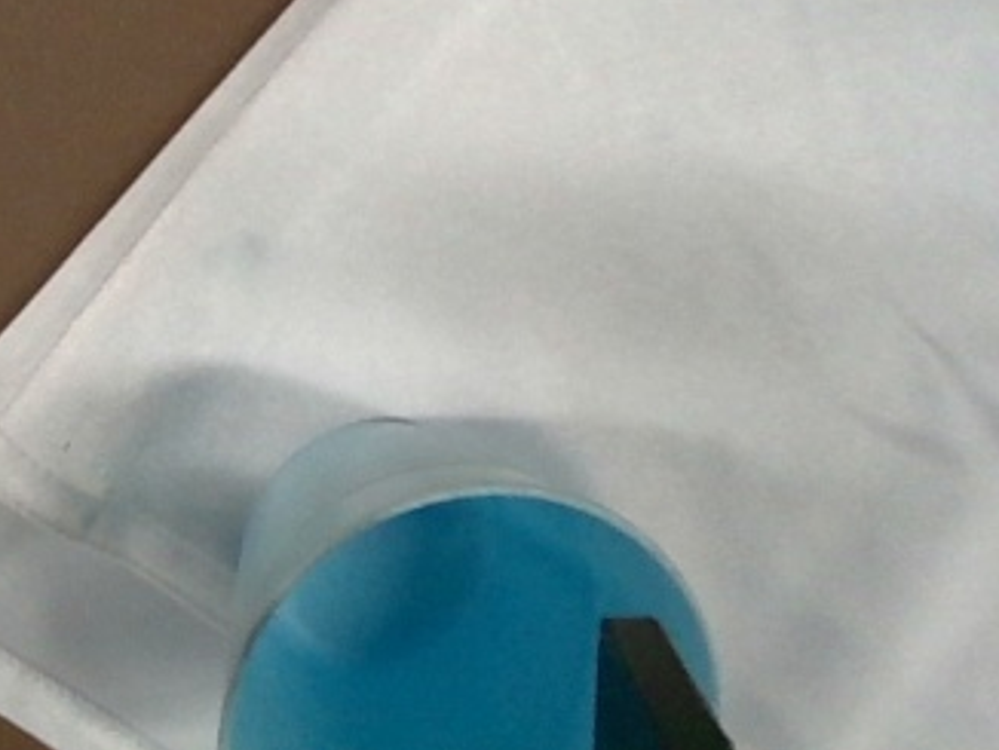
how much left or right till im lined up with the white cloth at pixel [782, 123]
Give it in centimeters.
11.2 centimeters right.

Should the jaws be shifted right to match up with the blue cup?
yes

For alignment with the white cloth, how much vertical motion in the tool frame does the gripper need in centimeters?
The white cloth is 7.5 centimeters up.

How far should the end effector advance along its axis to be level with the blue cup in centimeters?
About 9.0 centimeters, forward only.

